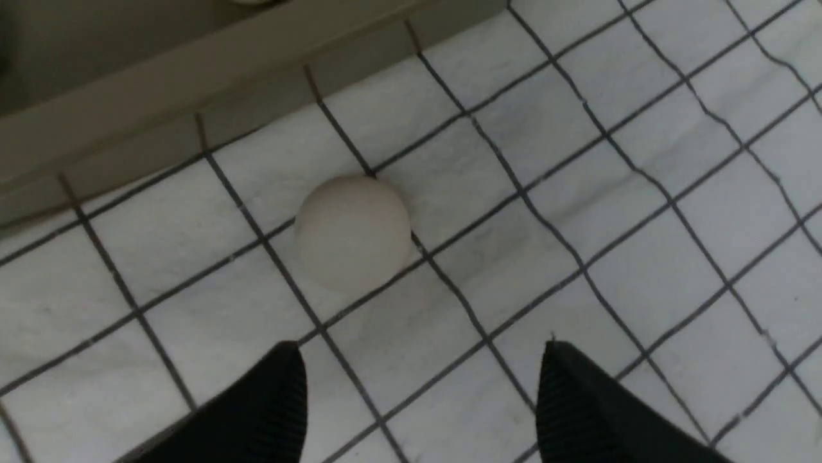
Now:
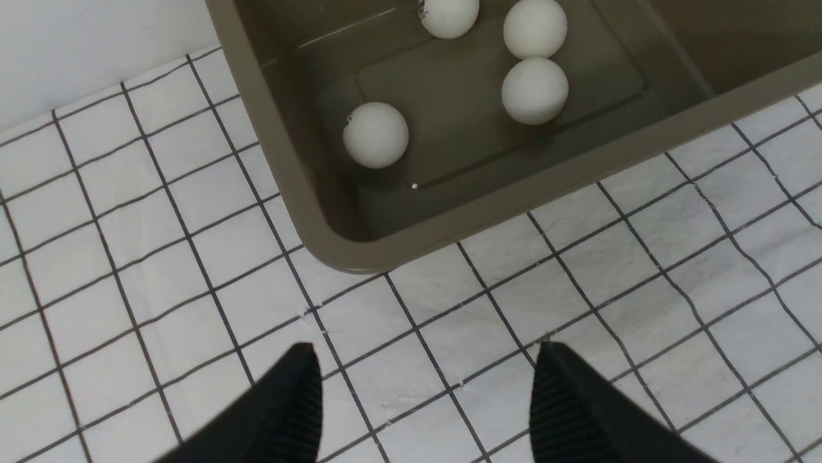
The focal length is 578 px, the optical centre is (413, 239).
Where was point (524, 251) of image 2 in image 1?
[207, 240]
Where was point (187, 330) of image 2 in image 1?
out of view
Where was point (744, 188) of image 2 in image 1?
[542, 122]
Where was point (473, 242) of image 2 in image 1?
[116, 229]
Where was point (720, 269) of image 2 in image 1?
[507, 246]
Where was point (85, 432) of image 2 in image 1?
out of view
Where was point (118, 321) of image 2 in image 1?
out of view
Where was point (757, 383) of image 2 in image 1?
hidden
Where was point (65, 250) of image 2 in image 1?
out of view
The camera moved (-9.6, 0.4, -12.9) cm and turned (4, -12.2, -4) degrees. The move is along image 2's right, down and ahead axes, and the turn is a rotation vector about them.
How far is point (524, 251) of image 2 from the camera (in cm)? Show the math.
Match in image 1: (207, 240)
Lens distortion: small
With the camera's turn undone = (207, 240) rotated by (-4, 12.2, 4) degrees = (337, 270)
Shift in x = 337 − 524 = -187 px
Pixels from centre = 337 − 413 = -76 px
Depth = (focal length × move right − pixels from centre × move ahead) ÷ shift = (578 × (-9.6) − (-76) × (-12.9)) ÷ (-187) = (-5548.8 − 980.4) ÷ (-187) = -6529.2 ÷ (-187) = 34.9 cm
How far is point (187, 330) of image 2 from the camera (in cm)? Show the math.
Match in image 1: out of view, so can't triangulate
Depth ≈ 34.2 cm
